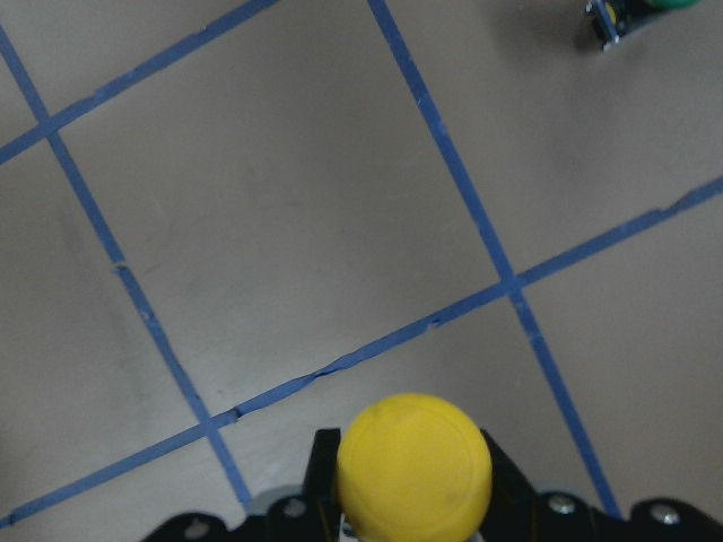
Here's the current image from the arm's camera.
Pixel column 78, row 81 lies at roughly 35.7 centimeters from the camera.
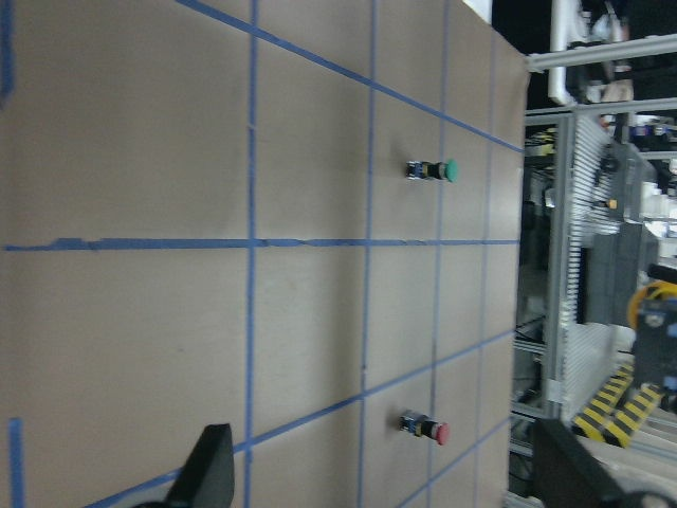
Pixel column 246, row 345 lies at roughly 53.8 centimeters from the camera.
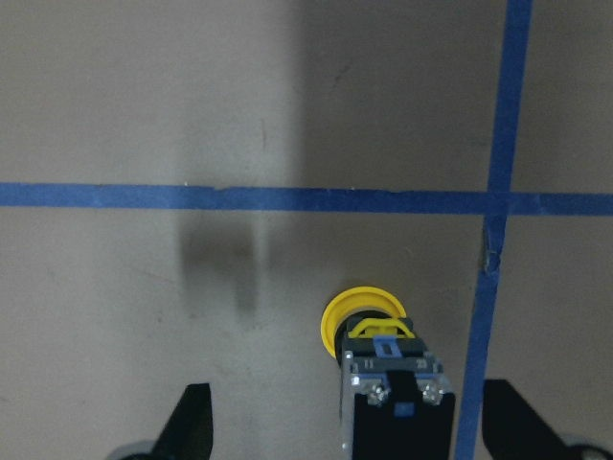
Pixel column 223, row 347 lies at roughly 20.7 centimeters from the camera.
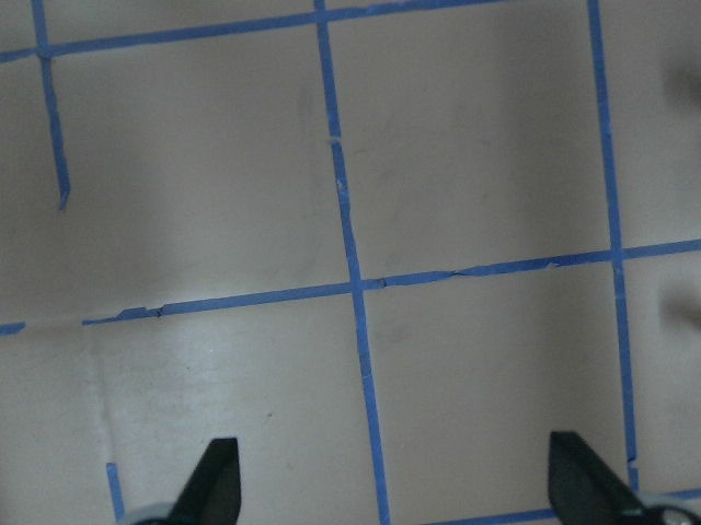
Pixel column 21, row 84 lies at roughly 43.8 centimeters from the camera.
